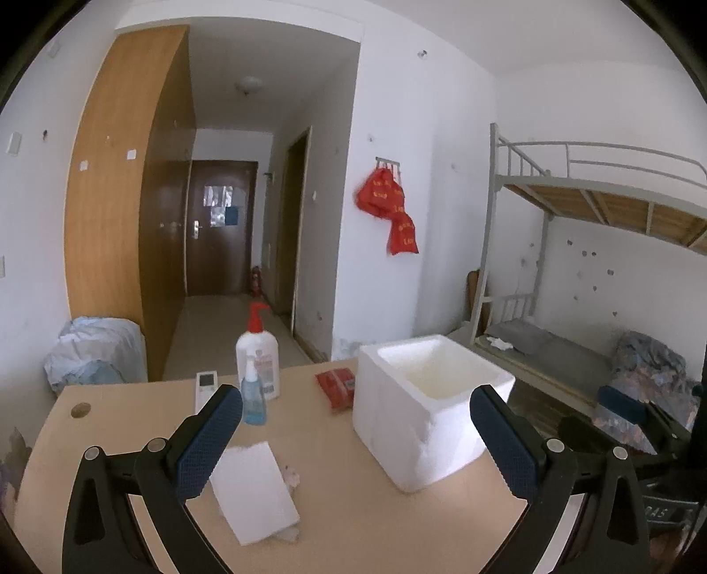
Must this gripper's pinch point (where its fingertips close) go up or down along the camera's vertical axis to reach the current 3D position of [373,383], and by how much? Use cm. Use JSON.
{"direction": "down", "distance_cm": 7.2}

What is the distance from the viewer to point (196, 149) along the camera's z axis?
2.90 meters

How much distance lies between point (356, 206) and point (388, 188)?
0.23 metres

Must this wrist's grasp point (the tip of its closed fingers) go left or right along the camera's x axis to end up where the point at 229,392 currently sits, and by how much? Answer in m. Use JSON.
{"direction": "left", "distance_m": 0.049}

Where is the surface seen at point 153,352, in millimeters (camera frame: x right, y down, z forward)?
(-1350, 298, 1433)

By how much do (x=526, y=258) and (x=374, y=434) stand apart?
231.1 centimetres

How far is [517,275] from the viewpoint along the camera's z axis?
2.13 m

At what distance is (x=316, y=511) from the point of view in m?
0.27

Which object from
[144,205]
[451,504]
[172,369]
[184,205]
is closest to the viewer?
[451,504]

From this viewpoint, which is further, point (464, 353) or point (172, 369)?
point (172, 369)

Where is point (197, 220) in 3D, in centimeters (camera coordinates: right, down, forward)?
(-224.7, -124.5, 326.0)

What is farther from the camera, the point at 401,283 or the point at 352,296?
the point at 401,283

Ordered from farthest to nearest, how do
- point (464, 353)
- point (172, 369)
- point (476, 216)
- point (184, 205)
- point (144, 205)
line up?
point (184, 205)
point (476, 216)
point (172, 369)
point (144, 205)
point (464, 353)

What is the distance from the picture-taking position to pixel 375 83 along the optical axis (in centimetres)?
140.4

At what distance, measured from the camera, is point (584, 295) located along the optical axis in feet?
5.20

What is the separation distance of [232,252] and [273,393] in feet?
12.12

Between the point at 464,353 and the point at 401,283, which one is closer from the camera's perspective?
the point at 464,353

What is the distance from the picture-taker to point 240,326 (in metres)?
2.70

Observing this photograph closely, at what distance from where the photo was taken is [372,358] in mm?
371

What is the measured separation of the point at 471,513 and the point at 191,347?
2.45 m

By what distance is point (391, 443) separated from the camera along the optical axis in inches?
12.99

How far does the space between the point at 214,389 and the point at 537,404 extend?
6.157ft

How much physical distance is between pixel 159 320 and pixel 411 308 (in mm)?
2004

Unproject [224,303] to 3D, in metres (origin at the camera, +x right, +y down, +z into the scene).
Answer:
(-1.760, -0.052, 3.350)

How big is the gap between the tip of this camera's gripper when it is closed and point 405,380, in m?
0.21

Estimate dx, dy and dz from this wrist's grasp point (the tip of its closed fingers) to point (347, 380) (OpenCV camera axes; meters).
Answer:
(-0.017, 0.115, 0.410)

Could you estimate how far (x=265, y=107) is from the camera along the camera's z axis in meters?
2.44
